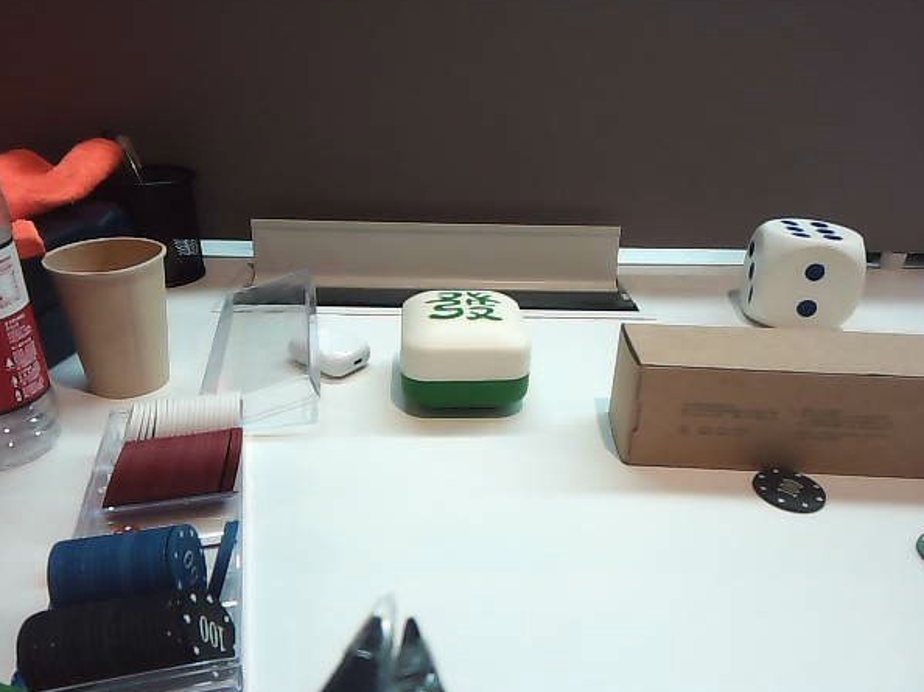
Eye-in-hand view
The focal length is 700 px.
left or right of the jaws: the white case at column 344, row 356 left
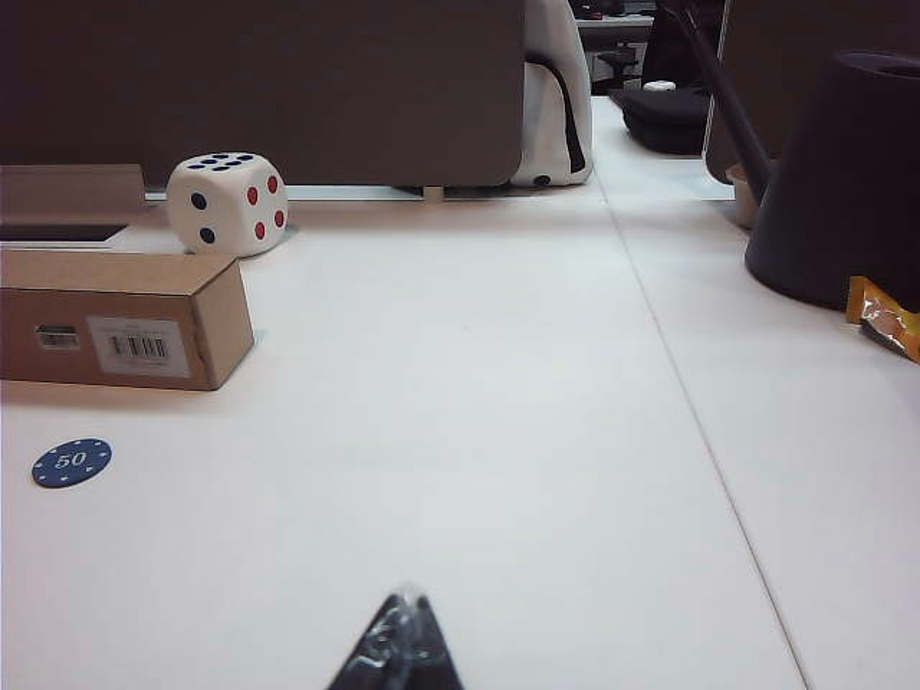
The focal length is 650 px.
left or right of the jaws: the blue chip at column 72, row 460 left
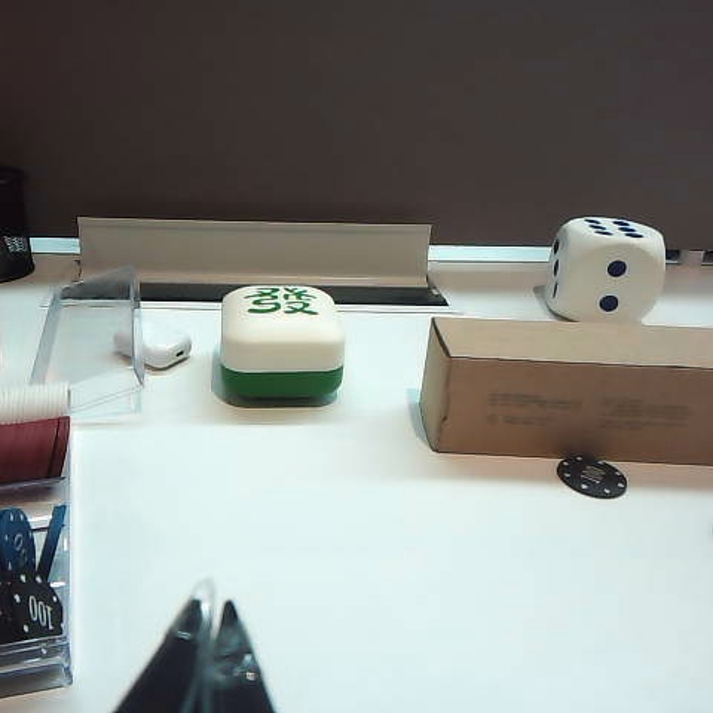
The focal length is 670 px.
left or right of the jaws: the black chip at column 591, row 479 right
